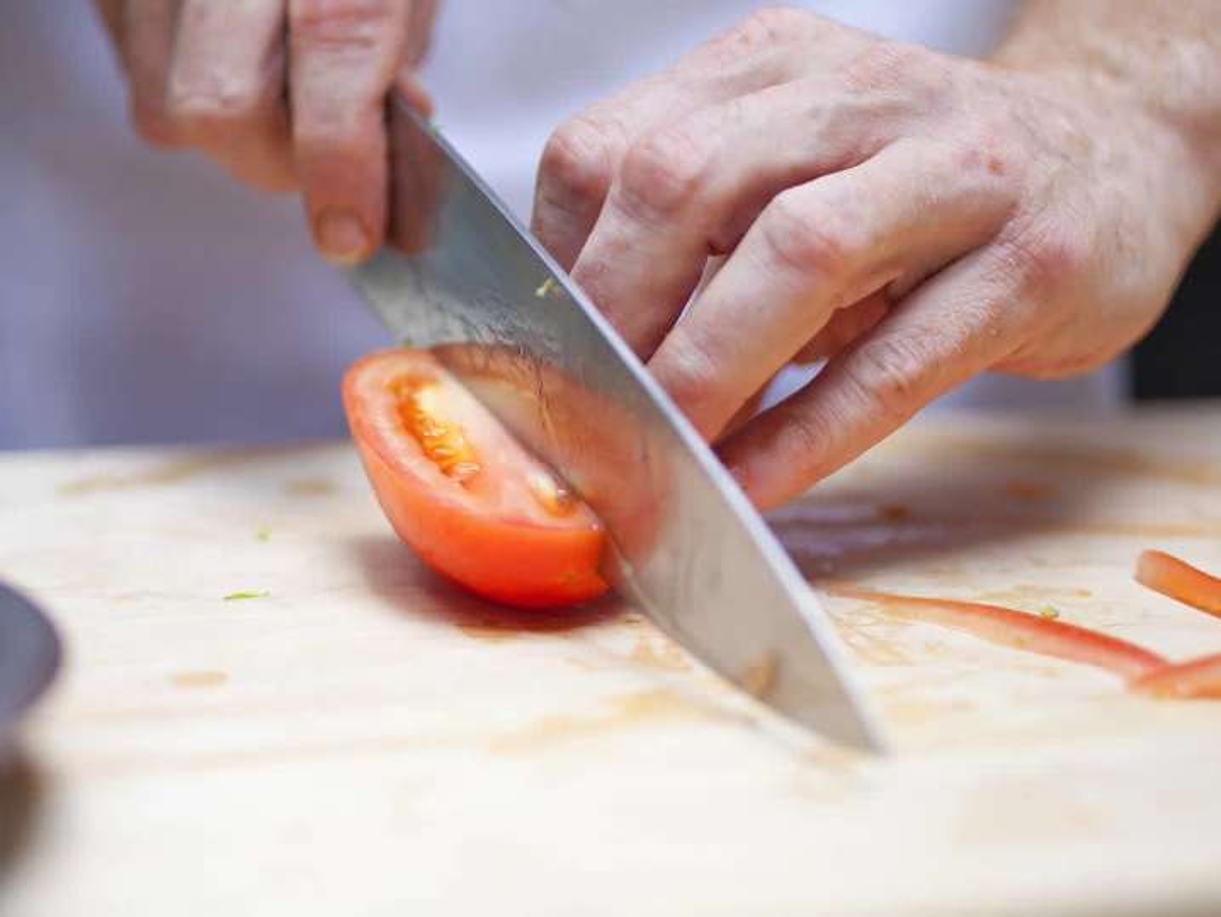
**What's the length of the vector from the red pepper slice @ (x=1019, y=630) to the halved tomato @ (x=470, y=485)? Give it in cm.**
12 centimetres

**Tell me the distance from the camera to the surface at (x=310, y=284). Give it in cm.**
69 centimetres

**How far is the surface at (x=449, y=194) to the chef's knife @ (x=602, y=432)? Give it in cm.**
9 centimetres

**Please tell me the depth of the red pepper slice @ (x=1019, y=630) as seen from the camera. Give it in cm.**
45 centimetres

**Determine whether the chef's knife @ (x=602, y=432) is located at a distance greater than 30 centimetres from the camera. Yes or no?**
Yes

**Compute the depth of the surface at (x=449, y=194) in camera coordinates. Give it in cm.**
52 centimetres

**depth of the halved tomato @ (x=470, y=485)
Give it in cm.**
47 centimetres

